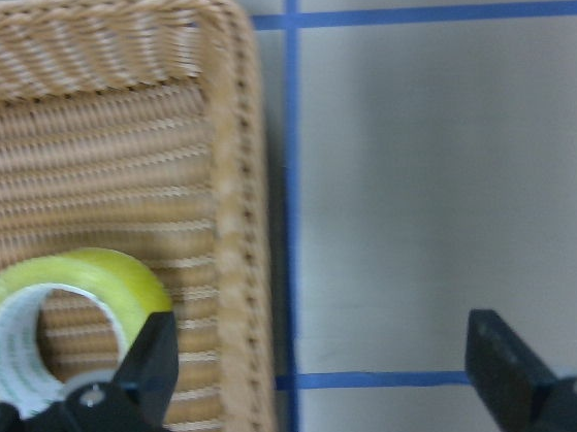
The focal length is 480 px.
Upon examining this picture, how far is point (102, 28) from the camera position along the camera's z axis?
0.836 feet

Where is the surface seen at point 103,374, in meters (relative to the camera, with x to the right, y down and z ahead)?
(-0.122, 0.105, 0.319)

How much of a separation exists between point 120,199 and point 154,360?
0.215 metres

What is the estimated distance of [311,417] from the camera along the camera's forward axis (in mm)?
321

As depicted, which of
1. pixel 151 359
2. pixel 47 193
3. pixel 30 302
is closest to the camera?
pixel 151 359

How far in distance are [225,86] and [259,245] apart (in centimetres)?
8.9

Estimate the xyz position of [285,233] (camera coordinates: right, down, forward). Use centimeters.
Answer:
(-0.2, 1.1, 31.6)

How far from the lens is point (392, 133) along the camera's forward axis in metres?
0.311

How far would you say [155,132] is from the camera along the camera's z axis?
1.027 ft

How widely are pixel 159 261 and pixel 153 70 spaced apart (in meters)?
0.121

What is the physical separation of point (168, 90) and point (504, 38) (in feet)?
0.714

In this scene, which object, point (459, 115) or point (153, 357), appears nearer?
point (153, 357)

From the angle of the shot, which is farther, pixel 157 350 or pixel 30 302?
pixel 30 302

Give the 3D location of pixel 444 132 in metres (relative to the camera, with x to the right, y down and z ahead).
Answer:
(0.100, -0.054, 0.310)

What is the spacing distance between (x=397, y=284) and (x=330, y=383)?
7.9cm

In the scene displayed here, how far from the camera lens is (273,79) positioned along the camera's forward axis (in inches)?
12.32

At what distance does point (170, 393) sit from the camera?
0.138 meters

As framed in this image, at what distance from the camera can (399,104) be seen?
311 millimetres

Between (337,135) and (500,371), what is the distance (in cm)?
21.2

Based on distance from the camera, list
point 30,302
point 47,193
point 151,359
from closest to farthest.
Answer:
1. point 151,359
2. point 30,302
3. point 47,193

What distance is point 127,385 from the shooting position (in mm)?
109

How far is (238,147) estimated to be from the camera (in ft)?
0.822
